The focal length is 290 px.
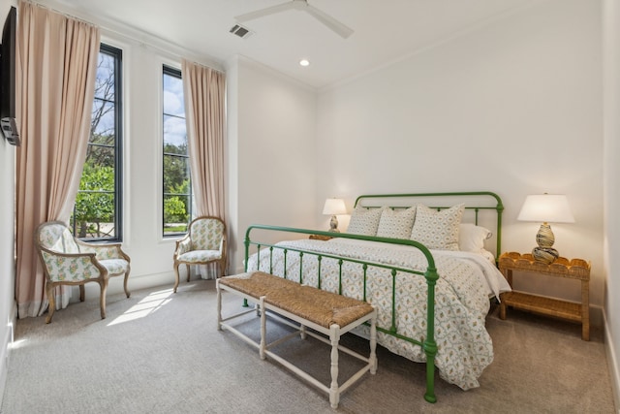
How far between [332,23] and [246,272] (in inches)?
95.3

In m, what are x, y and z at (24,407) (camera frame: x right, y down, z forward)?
(-1.51, 1.06, 1.51)

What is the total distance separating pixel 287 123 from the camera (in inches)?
180

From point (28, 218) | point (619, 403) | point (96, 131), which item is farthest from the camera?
point (96, 131)

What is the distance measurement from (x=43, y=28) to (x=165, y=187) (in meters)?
1.93

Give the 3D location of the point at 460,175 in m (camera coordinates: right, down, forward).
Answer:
(1.79, -0.38, 3.39)

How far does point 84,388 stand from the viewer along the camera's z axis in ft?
5.49

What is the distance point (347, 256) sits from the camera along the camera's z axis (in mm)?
2209

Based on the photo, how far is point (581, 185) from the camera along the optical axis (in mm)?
2633

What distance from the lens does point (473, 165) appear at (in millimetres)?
3291

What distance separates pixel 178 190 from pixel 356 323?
324cm

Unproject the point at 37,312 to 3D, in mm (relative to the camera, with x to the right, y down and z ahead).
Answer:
(-2560, 991, 2682)

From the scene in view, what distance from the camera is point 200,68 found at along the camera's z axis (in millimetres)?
3912

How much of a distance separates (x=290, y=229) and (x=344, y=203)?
2.27 metres

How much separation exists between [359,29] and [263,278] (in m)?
2.94

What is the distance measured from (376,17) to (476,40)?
1.21 m

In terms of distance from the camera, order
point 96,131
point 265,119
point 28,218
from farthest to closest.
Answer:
point 265,119 → point 96,131 → point 28,218

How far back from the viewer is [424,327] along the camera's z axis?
1660mm

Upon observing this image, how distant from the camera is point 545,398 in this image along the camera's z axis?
1596mm

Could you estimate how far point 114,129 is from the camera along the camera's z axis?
3.45 meters

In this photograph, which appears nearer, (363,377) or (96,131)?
(363,377)

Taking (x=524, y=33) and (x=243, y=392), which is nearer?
(x=243, y=392)
